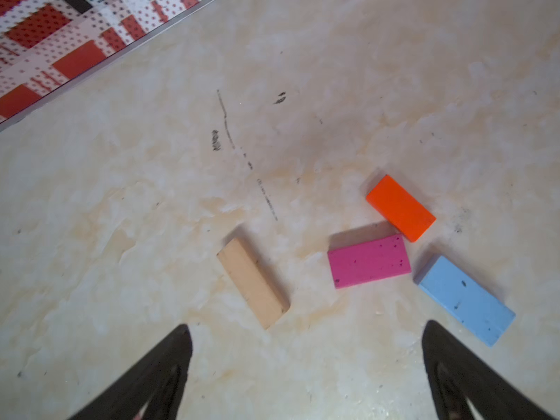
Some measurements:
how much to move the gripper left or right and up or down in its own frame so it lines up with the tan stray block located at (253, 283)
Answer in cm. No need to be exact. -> 4 cm left; 6 cm down
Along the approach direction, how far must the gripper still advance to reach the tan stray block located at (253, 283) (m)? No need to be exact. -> 0.09 m
